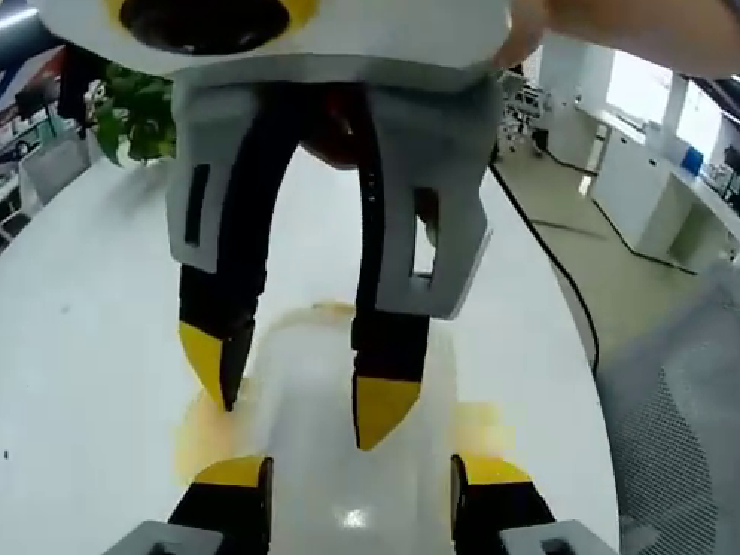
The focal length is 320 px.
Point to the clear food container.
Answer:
(347, 499)

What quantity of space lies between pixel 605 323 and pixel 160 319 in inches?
71.00

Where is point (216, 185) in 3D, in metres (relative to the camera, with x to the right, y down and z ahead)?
(-0.045, -0.028, 0.082)

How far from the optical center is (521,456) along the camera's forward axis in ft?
0.59

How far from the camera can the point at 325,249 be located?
34.4 cm

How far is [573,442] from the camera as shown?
0.18 meters

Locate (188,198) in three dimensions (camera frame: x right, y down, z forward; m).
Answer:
(-0.056, -0.026, 0.085)

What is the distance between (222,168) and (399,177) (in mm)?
50

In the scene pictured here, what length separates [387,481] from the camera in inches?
6.80

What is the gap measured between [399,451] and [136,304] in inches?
12.32

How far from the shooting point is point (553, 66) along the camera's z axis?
227.1 cm

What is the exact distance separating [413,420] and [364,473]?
53 millimetres

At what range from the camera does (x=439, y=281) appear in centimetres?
8.4

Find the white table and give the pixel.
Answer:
(72,381)

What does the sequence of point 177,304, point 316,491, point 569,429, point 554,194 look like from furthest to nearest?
point 554,194 > point 177,304 > point 569,429 > point 316,491

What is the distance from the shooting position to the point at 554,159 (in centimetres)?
297.7

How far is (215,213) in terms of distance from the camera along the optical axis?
0.280 feet

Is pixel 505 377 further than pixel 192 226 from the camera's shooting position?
Yes

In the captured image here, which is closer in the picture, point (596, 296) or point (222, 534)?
point (222, 534)
